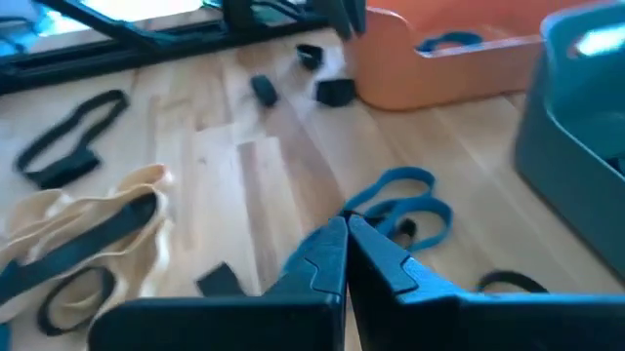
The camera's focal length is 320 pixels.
- Which object lies further away from the lens, the spot at pixel 464,120 or the spot at pixel 95,26? Tell me briefly.
- The spot at pixel 95,26 is deeper.
- What's the z-distance of the spot at pixel 551,256 from the camera? Tell me briefly.
- 239 millimetres or so.
- Out of the spot at pixel 34,295 and the spot at pixel 123,108, which is closer in? Tell me briefly.
- The closer one is the spot at pixel 34,295.
- Camera-to-spot at pixel 167,262 range? Tell me briefly.
- Around 256 millimetres.
- Estimate how far from the lens the spot at pixel 407,187 is. Tell me briefly.
- Approximately 290 millimetres.
